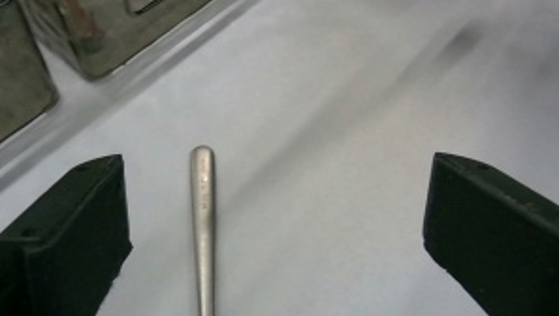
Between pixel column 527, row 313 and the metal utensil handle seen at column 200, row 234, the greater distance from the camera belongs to the metal utensil handle seen at column 200, row 234.
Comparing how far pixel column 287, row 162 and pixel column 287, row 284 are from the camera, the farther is pixel column 287, row 162.
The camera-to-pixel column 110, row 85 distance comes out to 23.8 cm.
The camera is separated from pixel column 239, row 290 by 19.7 cm.
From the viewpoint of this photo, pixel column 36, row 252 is 6.0 cm away.
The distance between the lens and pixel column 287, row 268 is 20.7 cm.
